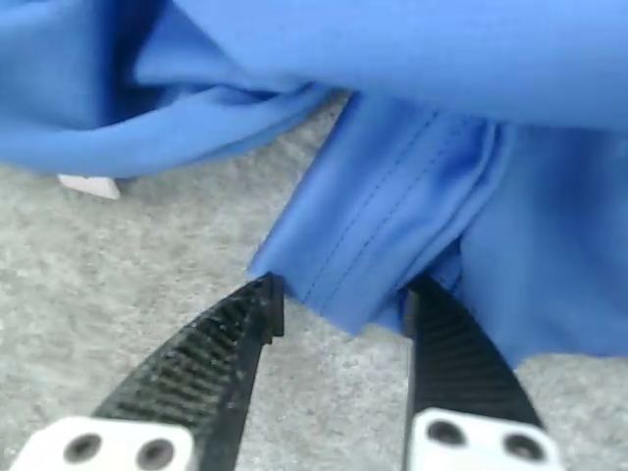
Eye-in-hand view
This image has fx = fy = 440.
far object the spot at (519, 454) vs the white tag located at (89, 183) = white tag located at (89, 183)
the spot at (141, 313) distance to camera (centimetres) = 13.2
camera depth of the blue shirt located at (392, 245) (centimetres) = 11.4
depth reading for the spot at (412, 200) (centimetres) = 11.1
